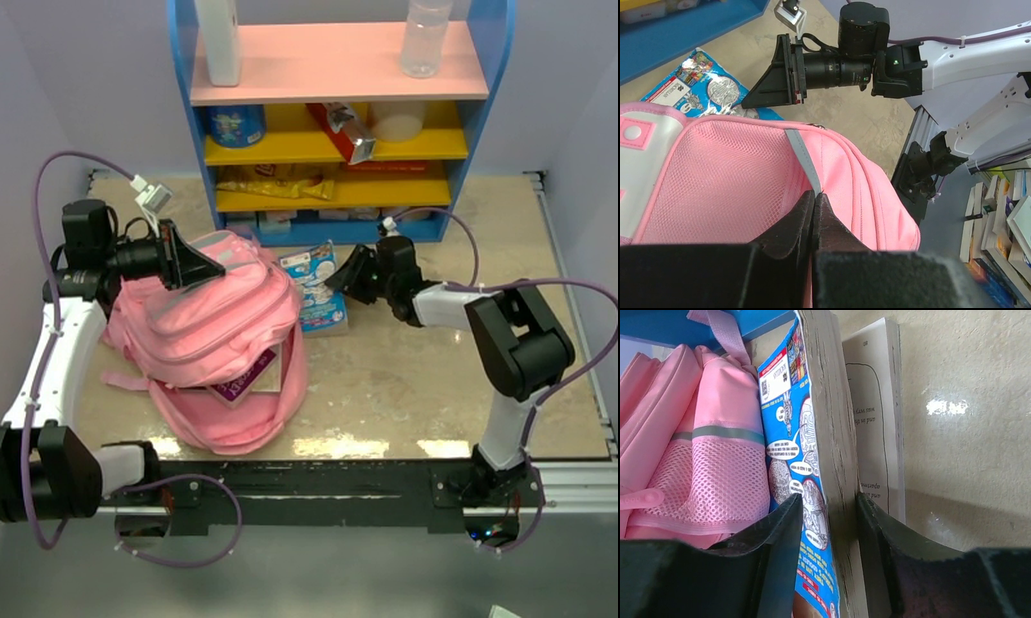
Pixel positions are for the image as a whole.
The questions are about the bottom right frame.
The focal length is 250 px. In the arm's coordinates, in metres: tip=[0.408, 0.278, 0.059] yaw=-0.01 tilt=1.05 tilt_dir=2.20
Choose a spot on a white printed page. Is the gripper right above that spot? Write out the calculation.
White printed page: at (877, 406)
Spot straight below the gripper: (828, 498)
Gap right in the picture ~ 0.004 m
Gap up in the picture ~ 0.057 m
Picture right, in the arm's axes = (cos(yaw), sin(yaw)) = (cos(-0.01), sin(-0.01)) = (1.000, -0.010)
Picture up, in the arm's axes = (-sin(yaw), cos(yaw)) = (0.010, 1.000)
Move = gap right * picture right + gap up * picture up = 0.004 * (1.000, -0.010) + 0.057 * (0.010, 1.000) = (0.005, 0.057) m
New position = tip + move = (0.408, 0.278) + (0.005, 0.057) = (0.413, 0.335) m
Distance to move = sqrt(0.005**2 + 0.057**2) = 0.057 m
Lined up (within 0.02 m)? 0.057 >= 0.02, so no
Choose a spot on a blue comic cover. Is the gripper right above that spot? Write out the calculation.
Blue comic cover: at (804, 427)
Spot straight below the gripper: (828, 498)
Gap right in the picture ~ -0.012 m
Gap up in the picture ~ 0.042 m
Picture right, in the arm's axes = (cos(yaw), sin(yaw)) = (cos(-0.01), sin(-0.01)) = (1.000, -0.010)
Picture up, in the arm's axes = (-sin(yaw), cos(yaw)) = (0.010, 1.000)
Move = gap right * picture right + gap up * picture up = -0.012 * (1.000, -0.010) + 0.042 * (0.010, 1.000) = (-0.012, 0.042) m
New position = tip + move = (0.408, 0.278) + (-0.012, 0.042) = (0.396, 0.320) m
Distance to move = sqrt((-0.012)**2 + 0.042**2) = 0.044 m
Lined up (within 0.02 m)? 0.044 >= 0.02, so no
